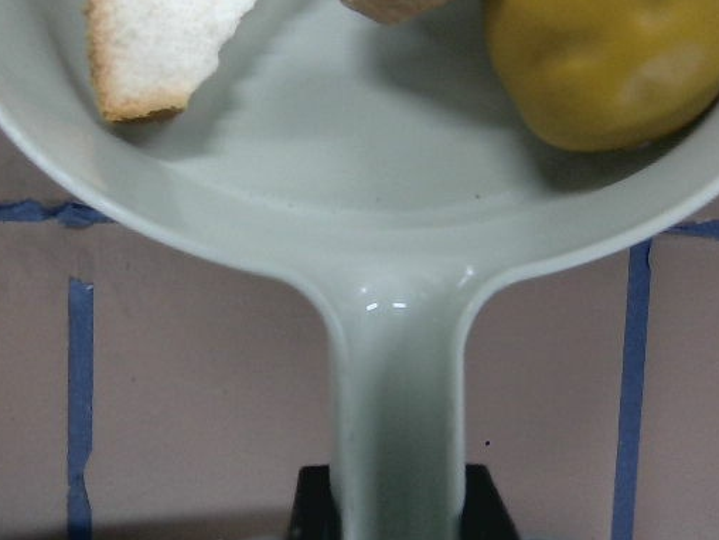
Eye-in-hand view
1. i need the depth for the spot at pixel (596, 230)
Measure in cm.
~15.2 cm.
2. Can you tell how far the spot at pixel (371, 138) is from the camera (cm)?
~19.2 cm.
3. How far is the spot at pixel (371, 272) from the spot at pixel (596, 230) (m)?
~0.053 m.
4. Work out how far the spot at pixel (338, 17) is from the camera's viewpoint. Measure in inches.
~7.5 in.
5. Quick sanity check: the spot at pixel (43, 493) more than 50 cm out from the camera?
Nope.
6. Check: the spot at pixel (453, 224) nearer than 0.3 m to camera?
Yep.
